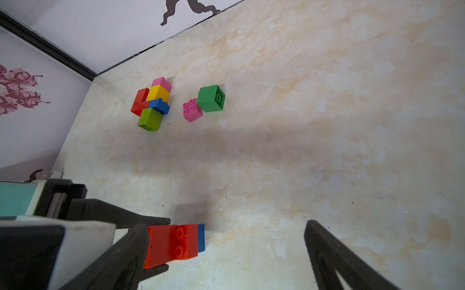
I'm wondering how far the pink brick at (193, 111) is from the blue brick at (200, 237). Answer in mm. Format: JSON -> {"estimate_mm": 197}
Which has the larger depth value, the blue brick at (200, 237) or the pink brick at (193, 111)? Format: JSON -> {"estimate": "pink brick"}
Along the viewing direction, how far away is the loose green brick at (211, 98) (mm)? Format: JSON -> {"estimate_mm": 282}
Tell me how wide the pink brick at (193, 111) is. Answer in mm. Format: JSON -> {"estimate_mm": 34}
